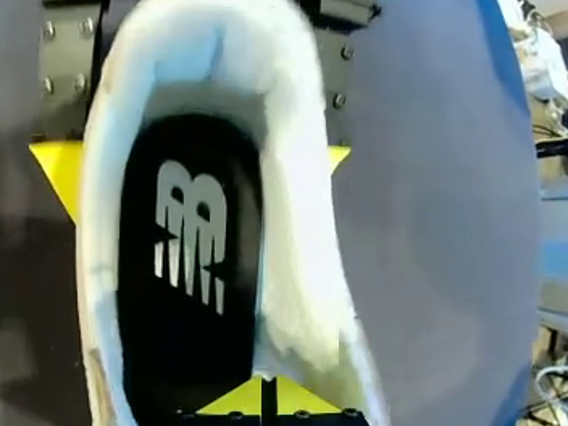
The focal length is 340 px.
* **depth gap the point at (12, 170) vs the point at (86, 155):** 6.0 cm.
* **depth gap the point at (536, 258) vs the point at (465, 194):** 4.3 cm.
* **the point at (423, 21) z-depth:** 24.1 cm.
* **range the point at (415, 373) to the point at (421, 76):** 22.1 cm.
